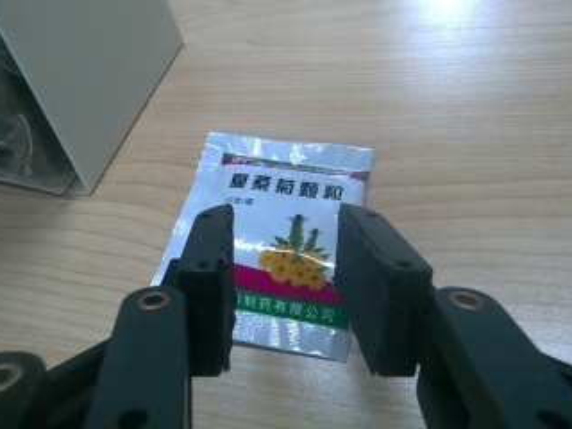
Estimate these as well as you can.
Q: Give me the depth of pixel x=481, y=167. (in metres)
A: around 0.150 metres
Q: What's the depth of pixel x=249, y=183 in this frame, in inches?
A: around 6.0 inches
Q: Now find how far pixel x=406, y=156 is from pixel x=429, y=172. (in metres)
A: around 0.012 metres
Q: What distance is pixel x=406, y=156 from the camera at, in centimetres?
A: around 15.9 centimetres
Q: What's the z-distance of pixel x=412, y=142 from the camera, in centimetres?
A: around 16.2 centimetres
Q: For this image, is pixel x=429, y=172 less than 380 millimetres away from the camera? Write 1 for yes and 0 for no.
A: 1
